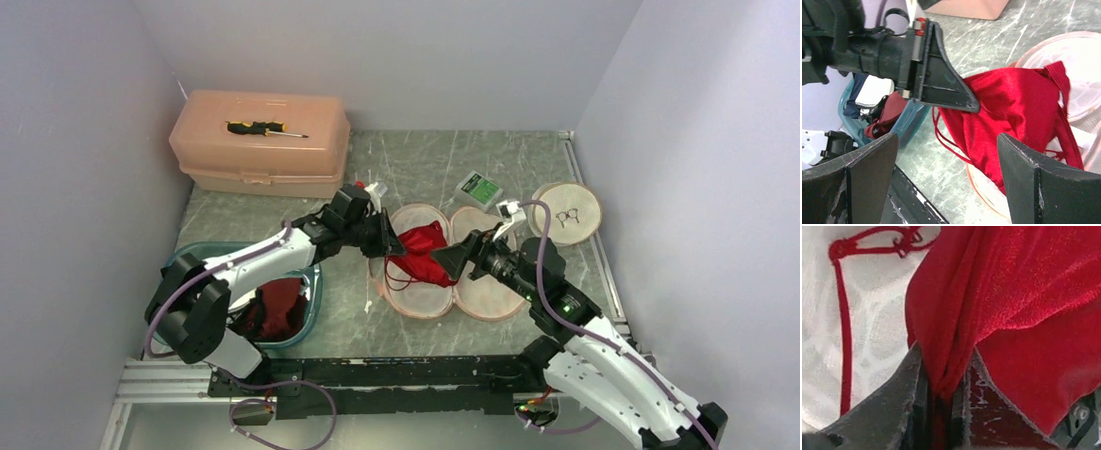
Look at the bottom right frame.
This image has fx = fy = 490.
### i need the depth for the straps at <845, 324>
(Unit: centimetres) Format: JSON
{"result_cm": 26.8}

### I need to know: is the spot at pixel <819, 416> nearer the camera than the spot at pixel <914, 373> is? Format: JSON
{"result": false}

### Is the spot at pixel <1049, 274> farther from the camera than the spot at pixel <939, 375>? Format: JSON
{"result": true}

